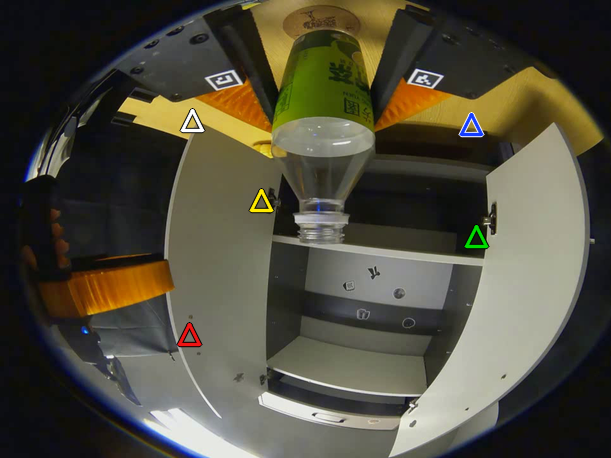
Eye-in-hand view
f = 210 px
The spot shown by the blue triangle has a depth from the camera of 11.6 inches.
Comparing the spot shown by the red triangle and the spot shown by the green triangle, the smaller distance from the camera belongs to the spot shown by the red triangle.
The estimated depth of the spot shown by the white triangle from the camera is 18.1 inches.
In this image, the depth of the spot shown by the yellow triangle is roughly 16.9 inches.
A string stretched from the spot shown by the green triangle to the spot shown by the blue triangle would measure 12.1 inches.
